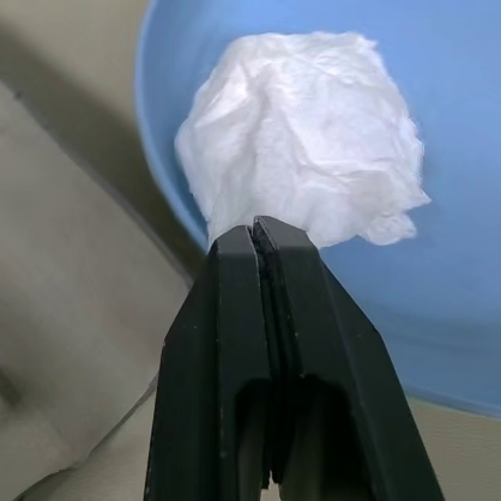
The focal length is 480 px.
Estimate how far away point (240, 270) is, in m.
0.073
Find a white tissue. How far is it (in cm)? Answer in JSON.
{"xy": [299, 134], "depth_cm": 11.3}
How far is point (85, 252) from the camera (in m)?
0.142
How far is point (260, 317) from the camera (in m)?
0.065
